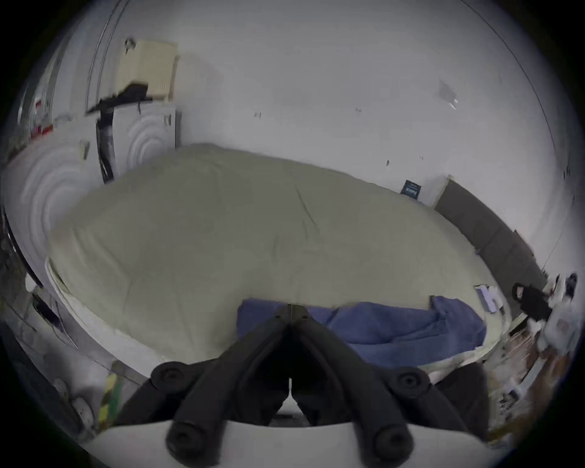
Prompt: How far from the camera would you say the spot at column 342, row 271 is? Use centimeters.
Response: Around 37 centimeters

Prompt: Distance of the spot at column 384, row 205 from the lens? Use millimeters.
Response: Around 792 millimeters

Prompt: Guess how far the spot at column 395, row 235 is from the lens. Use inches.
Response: Around 22 inches

